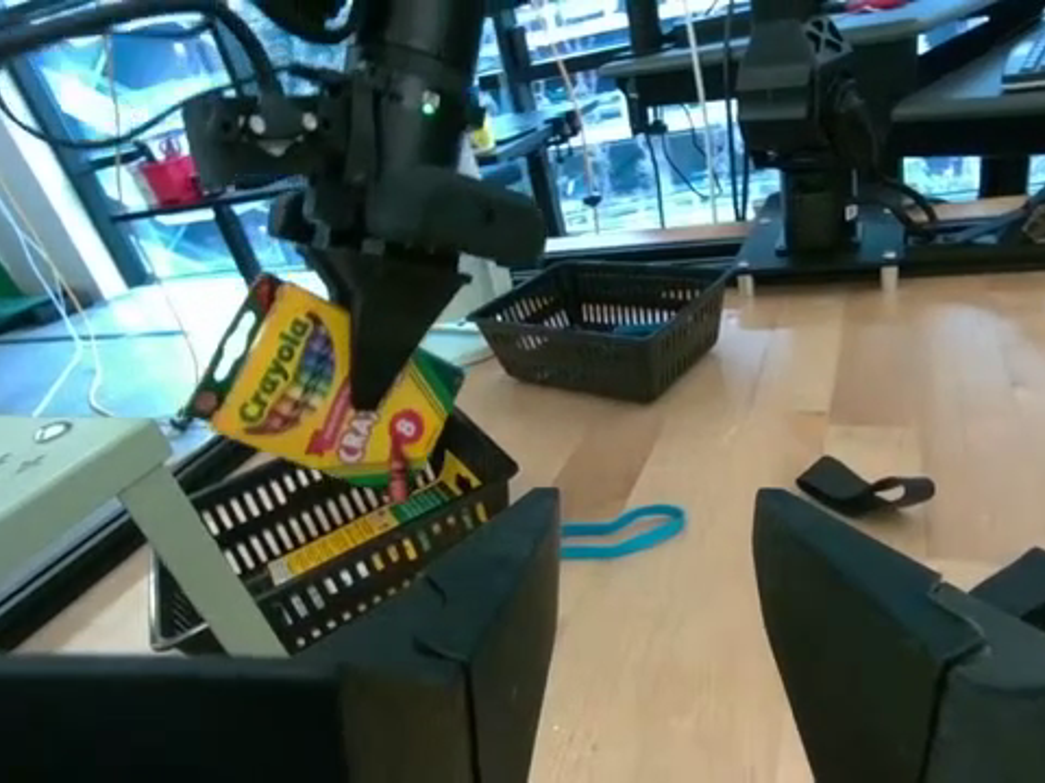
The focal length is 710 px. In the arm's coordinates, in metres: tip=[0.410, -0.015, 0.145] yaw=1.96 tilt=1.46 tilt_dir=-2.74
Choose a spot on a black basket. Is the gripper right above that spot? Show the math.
Black basket: pixel (606, 307)
Spot straight below the gripper: below the picture
Error right in the picture ≈ -0.017 m
Error up in the picture ≈ 0.431 m
Picture right, in the arm's axes = (cos(yaw), sin(yaw)) = (cos(1.96), sin(1.96)) = (-0.379, 0.925)
Picture up, in the arm's axes = (-sin(yaw), cos(yaw)) = (-0.925, -0.379)
Move = error right · picture right + error up · picture up = -0.017 · (-0.379, 0.925) + 0.431 · (-0.925, -0.379) = (-0.392, -0.179) m
New position = tip + move = (0.410, -0.015) + (-0.392, -0.179) = (0.018, -0.194) m
Length of the move = √((-0.392)² + (-0.179)²) = 0.431 m
Lined up (within 0.02 m)? 0.431 ≥ 0.02, so no
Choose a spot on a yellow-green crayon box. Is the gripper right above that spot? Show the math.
Yellow-green crayon box: pixel (275, 403)
Spot straight below the gripper: below the picture
Error right in the picture ≈ -0.157 m
Error up in the picture ≈ 0.183 m
Picture right, in the arm's axes = (cos(yaw), sin(yaw)) = (cos(1.96), sin(1.96)) = (-0.379, 0.925)
Picture up, in the arm's axes = (-sin(yaw), cos(yaw)) = (-0.925, -0.379)
Move = error right · picture right + error up · picture up = -0.157 · (-0.379, 0.925) + 0.183 · (-0.925, -0.379) = (-0.110, -0.215) m
New position = tip + move = (0.410, -0.015) + (-0.110, -0.215) = (0.300, -0.230) m
Length of the move = √((-0.110)² + (-0.215)²) = 0.242 m
Lined up (within 0.02 m)? 0.242 ≥ 0.02, so no
